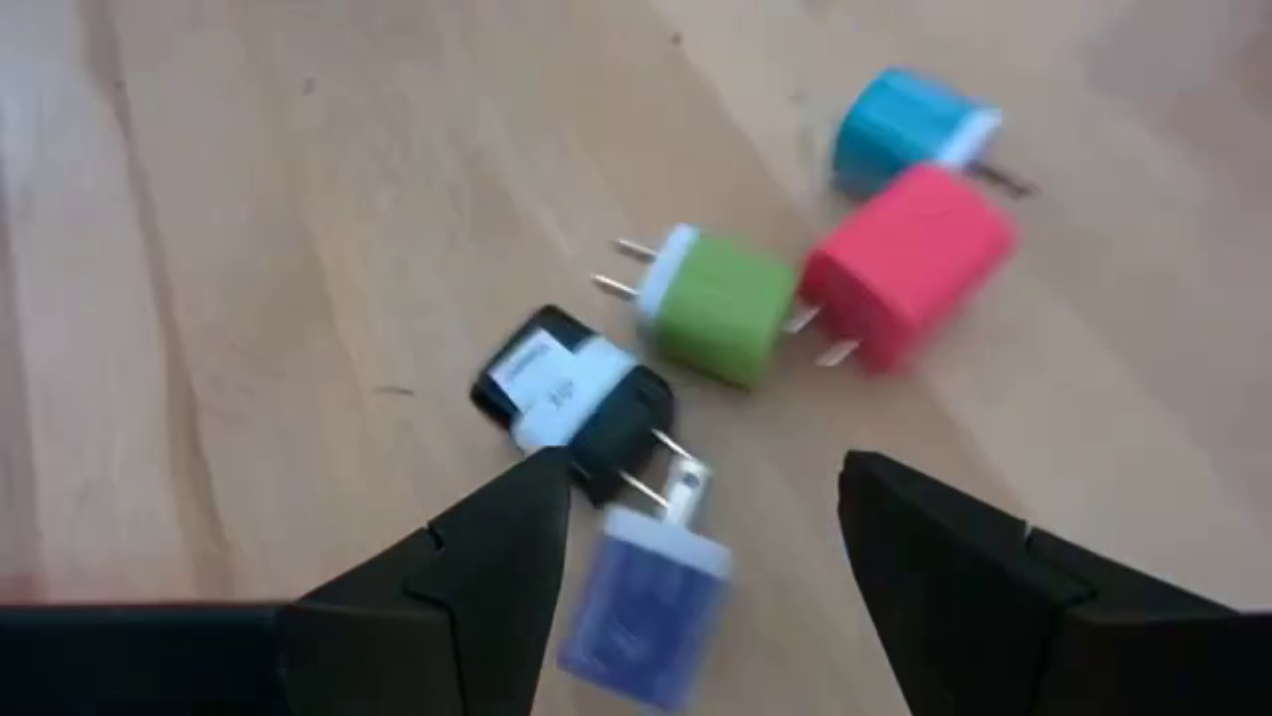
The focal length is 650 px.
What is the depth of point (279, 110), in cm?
20.2
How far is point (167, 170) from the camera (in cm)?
19.8
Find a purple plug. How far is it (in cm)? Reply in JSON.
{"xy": [636, 595], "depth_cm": 12.7}
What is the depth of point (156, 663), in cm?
3.6
